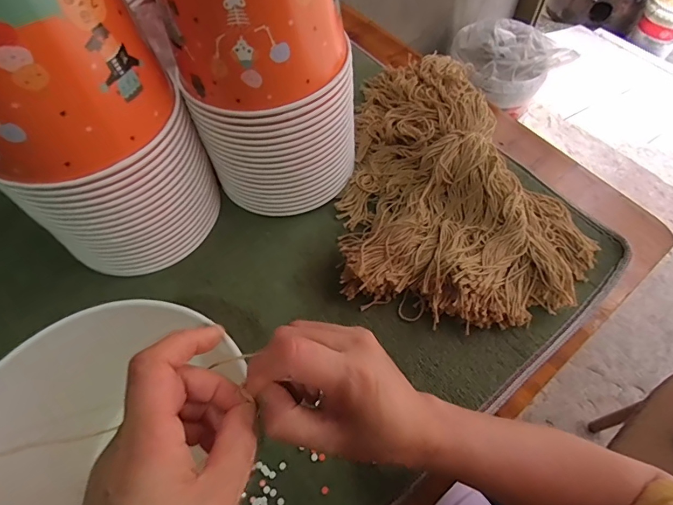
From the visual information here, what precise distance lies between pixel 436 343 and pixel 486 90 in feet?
3.331

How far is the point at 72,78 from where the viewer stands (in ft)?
0.889

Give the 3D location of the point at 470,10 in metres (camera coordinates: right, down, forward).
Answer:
(0.445, -0.802, 1.311)

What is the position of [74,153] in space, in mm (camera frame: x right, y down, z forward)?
(-187, -71, 305)

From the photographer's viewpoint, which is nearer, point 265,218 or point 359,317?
point 359,317

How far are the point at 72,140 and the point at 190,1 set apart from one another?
0.419 feet

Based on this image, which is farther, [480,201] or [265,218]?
[265,218]

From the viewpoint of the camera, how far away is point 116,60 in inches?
11.39

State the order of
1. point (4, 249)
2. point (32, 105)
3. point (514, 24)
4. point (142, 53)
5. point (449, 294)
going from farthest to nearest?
1. point (514, 24)
2. point (4, 249)
3. point (449, 294)
4. point (142, 53)
5. point (32, 105)

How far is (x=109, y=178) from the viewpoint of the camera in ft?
1.094

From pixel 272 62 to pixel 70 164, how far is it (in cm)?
16.7

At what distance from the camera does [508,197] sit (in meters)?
0.412

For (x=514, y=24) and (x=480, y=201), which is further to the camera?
(x=514, y=24)

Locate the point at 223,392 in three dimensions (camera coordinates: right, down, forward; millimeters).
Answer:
(-61, 76, 232)

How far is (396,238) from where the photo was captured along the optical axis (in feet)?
1.370

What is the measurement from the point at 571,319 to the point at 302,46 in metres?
0.362

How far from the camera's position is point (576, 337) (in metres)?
0.406

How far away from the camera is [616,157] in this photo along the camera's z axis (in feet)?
4.818

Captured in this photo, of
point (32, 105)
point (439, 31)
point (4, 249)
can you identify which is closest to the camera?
point (32, 105)

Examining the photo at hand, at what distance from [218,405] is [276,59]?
0.250 m

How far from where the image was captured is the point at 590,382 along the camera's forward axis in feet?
3.476

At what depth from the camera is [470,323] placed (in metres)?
0.398

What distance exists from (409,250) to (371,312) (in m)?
0.073
